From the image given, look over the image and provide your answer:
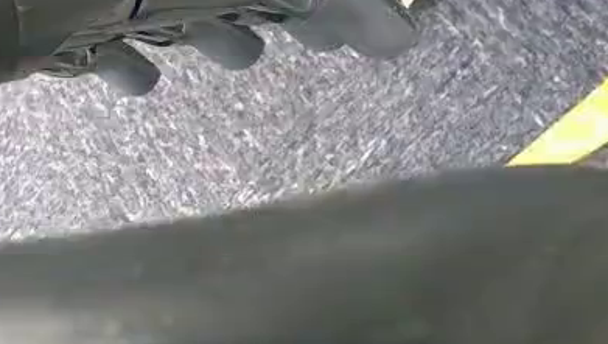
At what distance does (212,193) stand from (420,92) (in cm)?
24.3

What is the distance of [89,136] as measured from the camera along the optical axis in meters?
0.806

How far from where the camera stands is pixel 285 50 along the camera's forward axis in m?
0.692

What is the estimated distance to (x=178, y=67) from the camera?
2.464ft

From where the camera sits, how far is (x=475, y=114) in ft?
1.981

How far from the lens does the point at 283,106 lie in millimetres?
689

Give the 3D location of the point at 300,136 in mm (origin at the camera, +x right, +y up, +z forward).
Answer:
(-5, 35, 678)

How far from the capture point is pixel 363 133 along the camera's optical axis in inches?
25.54

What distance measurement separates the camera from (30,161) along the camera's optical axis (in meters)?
0.853

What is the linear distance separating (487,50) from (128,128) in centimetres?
40.8

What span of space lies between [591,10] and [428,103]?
0.146 m

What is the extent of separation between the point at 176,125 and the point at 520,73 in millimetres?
361

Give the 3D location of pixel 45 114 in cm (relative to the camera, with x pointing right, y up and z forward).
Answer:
(-33.8, 7.6, 84.3)

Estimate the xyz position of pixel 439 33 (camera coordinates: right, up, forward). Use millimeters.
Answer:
(118, 123, 623)

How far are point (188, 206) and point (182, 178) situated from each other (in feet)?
0.106

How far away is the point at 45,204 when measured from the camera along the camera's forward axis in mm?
834

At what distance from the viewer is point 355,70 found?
2.154ft

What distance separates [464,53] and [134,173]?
38.7 centimetres
